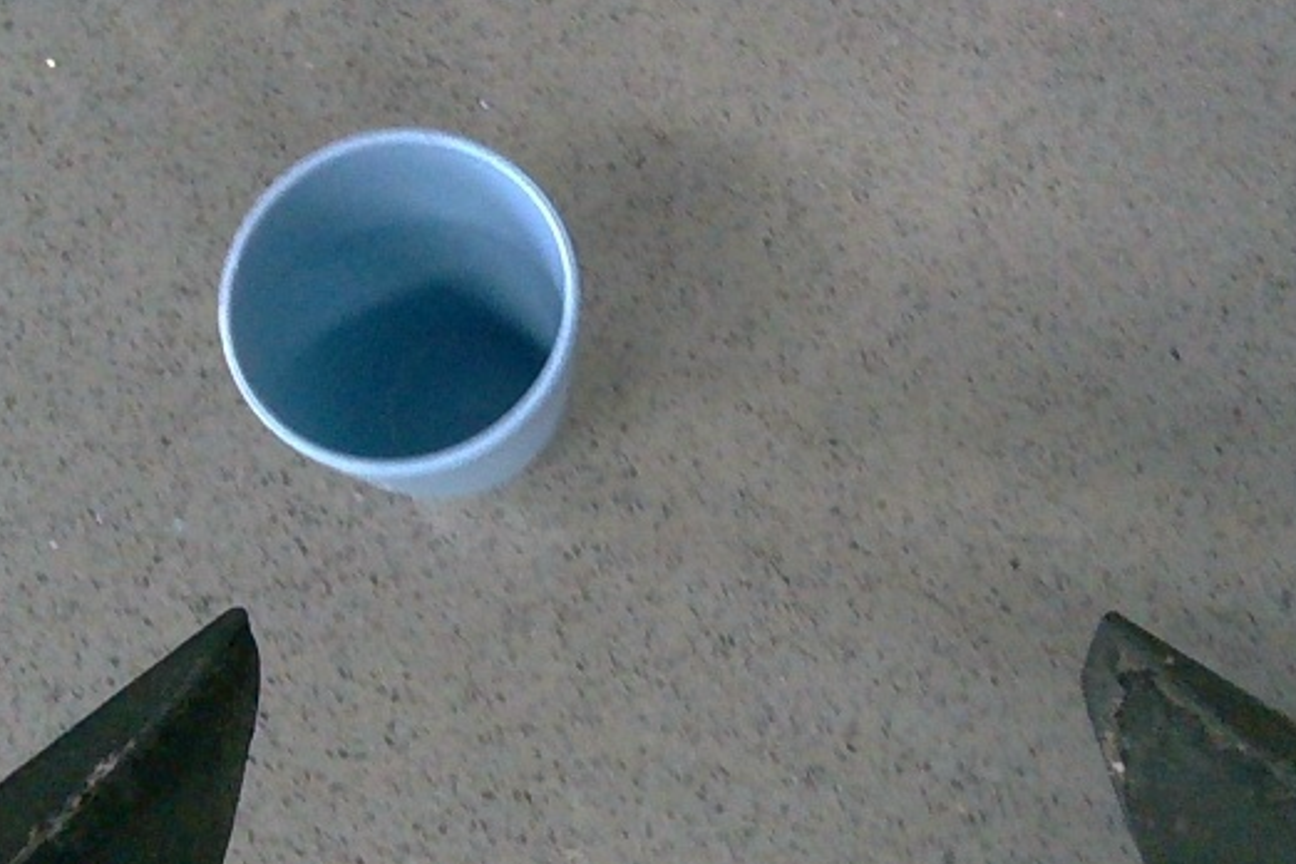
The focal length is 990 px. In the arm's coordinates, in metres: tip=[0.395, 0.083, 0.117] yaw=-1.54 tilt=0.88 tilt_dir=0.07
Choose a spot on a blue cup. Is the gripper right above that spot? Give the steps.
Blue cup: pixel (400, 314)
Spot straight below the gripper: (623, 749)
Offset right in the picture ≈ -0.066 m
Offset up in the picture ≈ 0.122 m
Picture right, in the arm's axes = (cos(yaw), sin(yaw)) = (cos(-1.54), sin(-1.54)) = (0.031, -1.000)
Picture up, in the arm's axes = (-sin(yaw), cos(yaw)) = (1.000, 0.031)
Move = offset right · picture right + offset up · picture up = -0.066 · (0.031, -1.000) + 0.122 · (1.000, 0.031) = (0.120, 0.070) m
New position = tip + move = (0.395, 0.083) + (0.120, 0.070) = (0.515, 0.153) m
Distance to move = √(0.120² + 0.070²) = 0.139 m
Lined up (within 0.02 m)? 0.139 ≥ 0.02, so no
